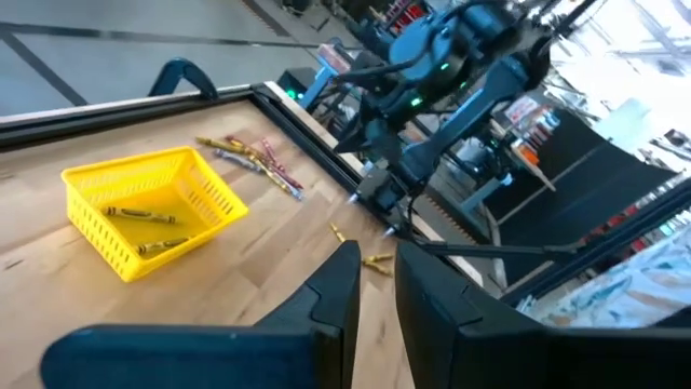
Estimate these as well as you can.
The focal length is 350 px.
What depth would a depth sensor at the camera report for the surface at 106,206? 36 centimeters
If I'm looking through this camera, how far away is the surface at 30,293? 27 centimeters
Could you estimate how far the surface at 605,187 is from the camera? 346 centimeters
the surface at 650,285 further from lens than the surface at 240,131 yes
How far do you reckon the surface at 195,229 is from the surface at 30,293? 16 centimeters
Measure how far the surface at 650,285 and the surface at 106,206 are from each other. 278 centimeters
